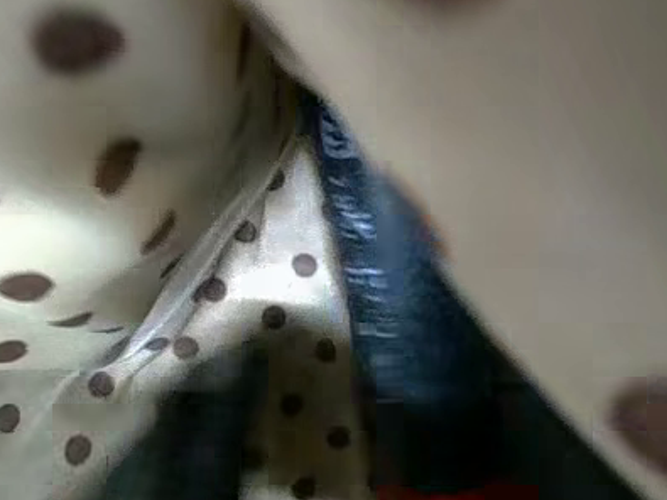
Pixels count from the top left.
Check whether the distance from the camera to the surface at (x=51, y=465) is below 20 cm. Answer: yes
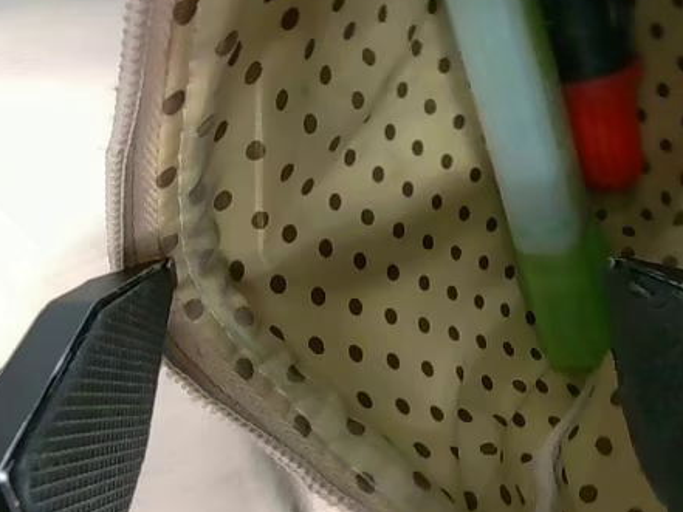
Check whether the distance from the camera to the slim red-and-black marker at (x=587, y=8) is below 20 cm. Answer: yes
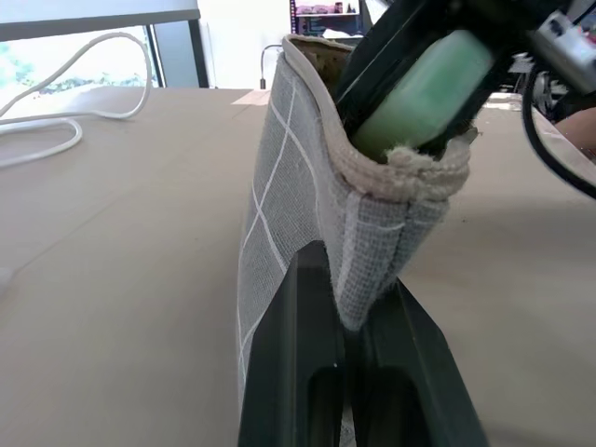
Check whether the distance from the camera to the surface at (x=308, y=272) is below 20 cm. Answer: yes
